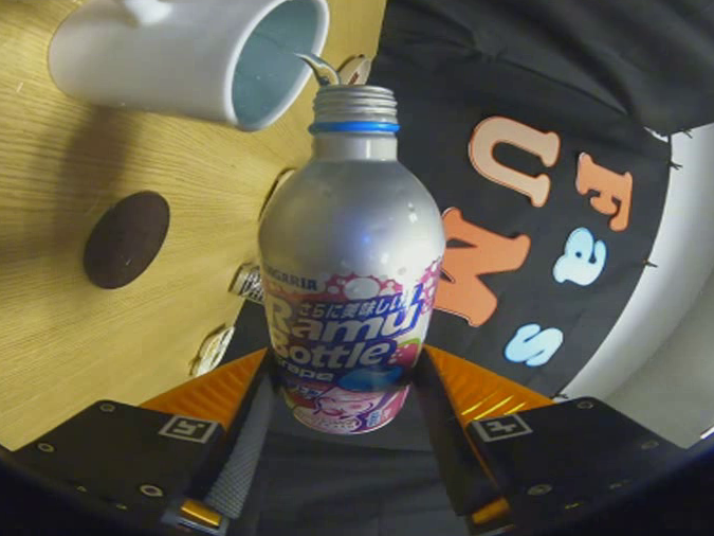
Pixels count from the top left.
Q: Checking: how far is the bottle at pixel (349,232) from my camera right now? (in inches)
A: 3.6 in
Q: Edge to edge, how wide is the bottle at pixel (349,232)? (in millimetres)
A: 57 mm
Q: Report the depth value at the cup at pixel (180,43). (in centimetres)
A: 9.0 cm
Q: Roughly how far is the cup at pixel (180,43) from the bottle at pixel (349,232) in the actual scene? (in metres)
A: 0.090 m
